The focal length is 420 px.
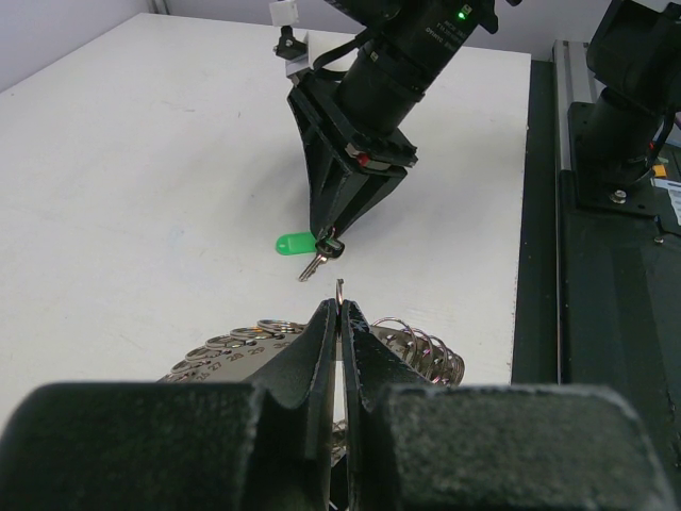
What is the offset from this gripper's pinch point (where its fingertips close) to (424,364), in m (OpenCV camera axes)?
(0.059, 0.054, 0.143)

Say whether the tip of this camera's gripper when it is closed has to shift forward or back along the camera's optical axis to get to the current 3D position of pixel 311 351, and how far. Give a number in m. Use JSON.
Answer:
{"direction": "back", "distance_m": 0.052}

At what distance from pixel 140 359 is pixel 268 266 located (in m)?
0.120

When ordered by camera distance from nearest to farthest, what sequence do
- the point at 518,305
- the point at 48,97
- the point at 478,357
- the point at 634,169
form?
the point at 478,357
the point at 518,305
the point at 634,169
the point at 48,97

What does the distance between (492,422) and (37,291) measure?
404 millimetres

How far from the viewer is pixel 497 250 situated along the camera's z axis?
0.369 m

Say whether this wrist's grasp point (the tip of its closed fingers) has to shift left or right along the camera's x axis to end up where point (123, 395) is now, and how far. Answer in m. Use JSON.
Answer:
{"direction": "left", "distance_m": 0.016}

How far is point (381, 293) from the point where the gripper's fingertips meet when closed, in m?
0.189

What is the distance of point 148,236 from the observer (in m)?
0.381

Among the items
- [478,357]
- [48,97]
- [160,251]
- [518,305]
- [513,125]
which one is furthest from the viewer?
[48,97]

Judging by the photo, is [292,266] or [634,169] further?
[634,169]

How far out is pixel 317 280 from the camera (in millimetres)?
345

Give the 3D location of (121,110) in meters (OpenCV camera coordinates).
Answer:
(-0.287, -0.197, 0.537)

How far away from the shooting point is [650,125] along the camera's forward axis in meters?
0.387

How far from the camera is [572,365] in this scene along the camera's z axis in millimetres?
292

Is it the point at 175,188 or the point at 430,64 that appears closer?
the point at 430,64

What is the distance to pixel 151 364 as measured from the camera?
0.293 metres

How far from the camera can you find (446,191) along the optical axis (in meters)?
0.421

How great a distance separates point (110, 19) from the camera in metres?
0.716

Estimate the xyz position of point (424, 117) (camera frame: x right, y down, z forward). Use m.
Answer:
(0.100, -0.177, 0.511)

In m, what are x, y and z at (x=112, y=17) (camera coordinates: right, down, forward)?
(-0.400, -0.425, 0.717)

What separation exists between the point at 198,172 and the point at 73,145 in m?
0.172

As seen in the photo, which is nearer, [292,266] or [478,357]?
[478,357]

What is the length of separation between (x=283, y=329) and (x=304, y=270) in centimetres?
5.9

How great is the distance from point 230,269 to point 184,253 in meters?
0.048

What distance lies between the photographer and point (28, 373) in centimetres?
29.0

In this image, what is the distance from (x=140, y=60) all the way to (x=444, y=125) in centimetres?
47.6
